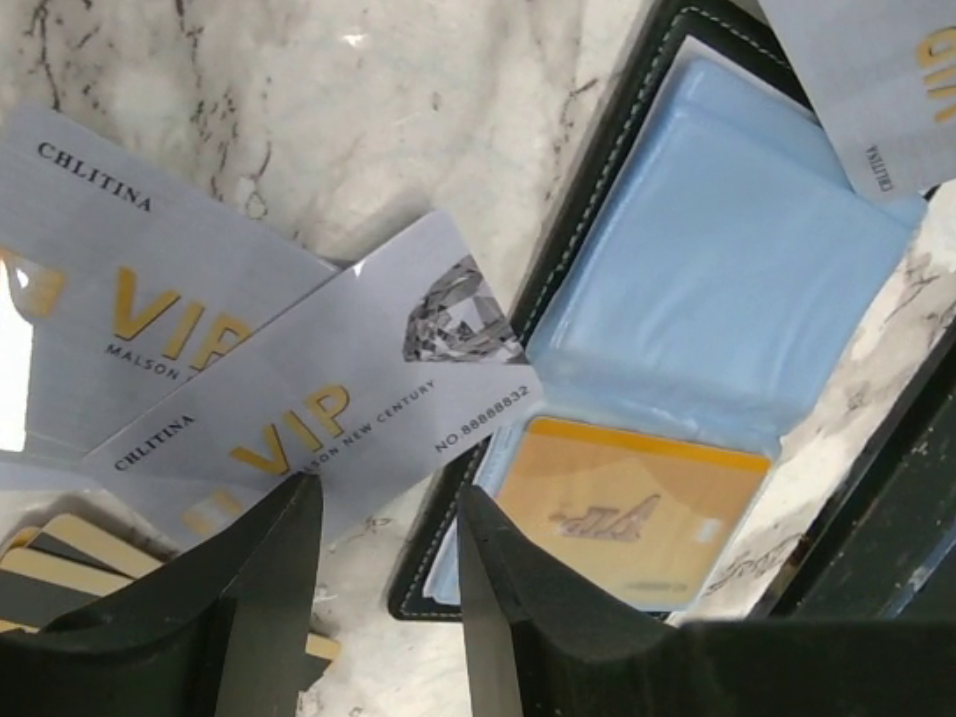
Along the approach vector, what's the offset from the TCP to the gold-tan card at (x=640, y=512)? 0.8 inches
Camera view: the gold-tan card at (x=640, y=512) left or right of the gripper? Right
